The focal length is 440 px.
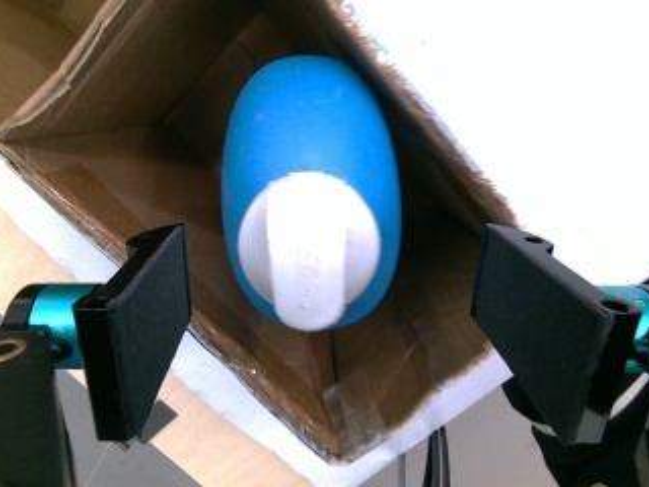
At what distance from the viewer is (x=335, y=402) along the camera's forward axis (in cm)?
17.5

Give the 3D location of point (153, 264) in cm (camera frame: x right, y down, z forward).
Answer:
(-3.2, 0.4, 8.1)

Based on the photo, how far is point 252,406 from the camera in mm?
331

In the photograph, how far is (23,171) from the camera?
4.65 inches

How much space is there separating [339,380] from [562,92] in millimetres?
225

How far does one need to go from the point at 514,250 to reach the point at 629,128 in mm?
260

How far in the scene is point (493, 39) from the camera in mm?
270

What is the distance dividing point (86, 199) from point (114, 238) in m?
0.017

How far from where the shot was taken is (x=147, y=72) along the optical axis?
0.170 metres

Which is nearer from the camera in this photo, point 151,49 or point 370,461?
point 151,49

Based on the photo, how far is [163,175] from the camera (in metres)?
0.202

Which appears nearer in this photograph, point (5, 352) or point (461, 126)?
point (5, 352)

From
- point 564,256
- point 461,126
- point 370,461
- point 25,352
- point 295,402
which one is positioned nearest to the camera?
point 25,352

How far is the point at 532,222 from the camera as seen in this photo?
300mm

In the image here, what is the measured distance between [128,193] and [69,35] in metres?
0.154

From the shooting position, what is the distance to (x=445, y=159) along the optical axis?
0.130 meters

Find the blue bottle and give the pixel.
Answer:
(311, 183)

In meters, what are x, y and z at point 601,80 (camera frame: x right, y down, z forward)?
(0.168, -0.100, 0.279)
